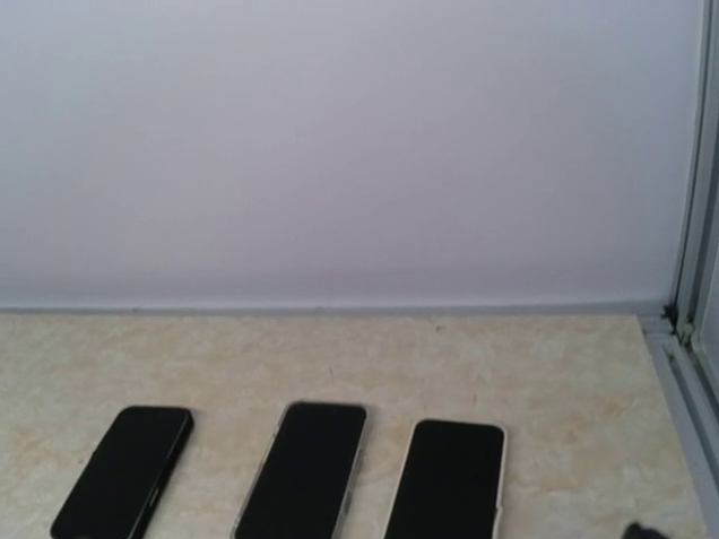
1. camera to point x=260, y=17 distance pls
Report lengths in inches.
Around 20.1 inches.
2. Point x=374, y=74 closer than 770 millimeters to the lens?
Yes.
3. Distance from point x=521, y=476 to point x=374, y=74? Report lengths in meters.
Around 0.370 meters.
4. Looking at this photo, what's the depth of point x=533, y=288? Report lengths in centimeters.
Around 60.5 centimeters.
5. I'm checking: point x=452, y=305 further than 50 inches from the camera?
No.
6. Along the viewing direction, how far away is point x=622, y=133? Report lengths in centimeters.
Around 50.9 centimeters.
